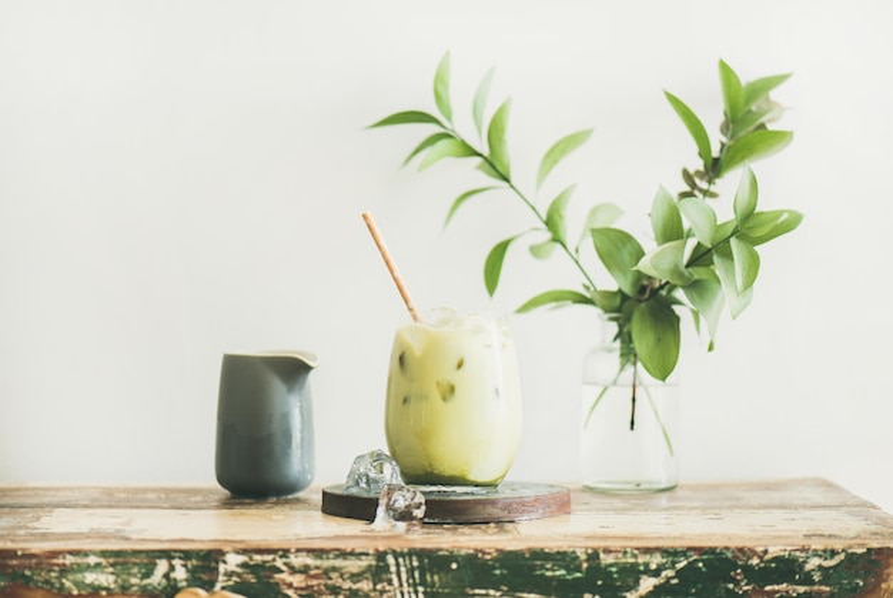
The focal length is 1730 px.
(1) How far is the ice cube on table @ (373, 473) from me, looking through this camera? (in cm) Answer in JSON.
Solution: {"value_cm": 119}
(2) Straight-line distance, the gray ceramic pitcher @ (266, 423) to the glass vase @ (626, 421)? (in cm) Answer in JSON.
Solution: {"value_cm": 28}
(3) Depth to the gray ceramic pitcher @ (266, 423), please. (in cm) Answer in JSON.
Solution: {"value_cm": 126}
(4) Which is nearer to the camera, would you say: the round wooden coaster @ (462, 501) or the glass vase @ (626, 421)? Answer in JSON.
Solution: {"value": "round wooden coaster"}
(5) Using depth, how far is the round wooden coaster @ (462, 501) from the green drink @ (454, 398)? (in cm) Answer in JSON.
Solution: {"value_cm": 8}
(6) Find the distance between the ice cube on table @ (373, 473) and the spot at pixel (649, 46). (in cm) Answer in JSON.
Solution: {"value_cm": 45}
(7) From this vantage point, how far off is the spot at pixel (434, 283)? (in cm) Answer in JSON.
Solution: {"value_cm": 140}
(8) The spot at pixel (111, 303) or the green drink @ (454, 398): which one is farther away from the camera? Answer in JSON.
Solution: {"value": "spot at pixel (111, 303)"}
